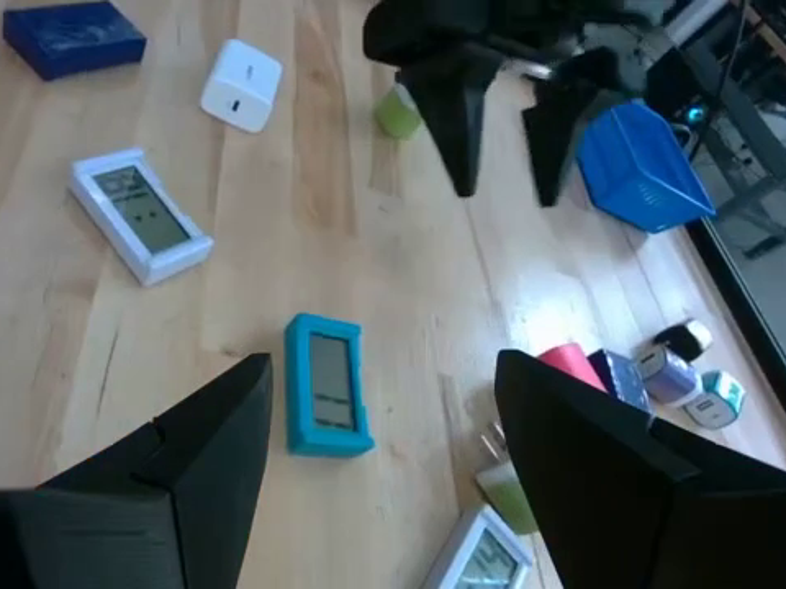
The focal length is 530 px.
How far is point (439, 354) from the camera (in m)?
0.309
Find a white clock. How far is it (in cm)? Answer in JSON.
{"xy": [161, 244], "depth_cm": 23.7}
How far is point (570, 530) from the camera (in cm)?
7.9
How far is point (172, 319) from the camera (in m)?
0.237
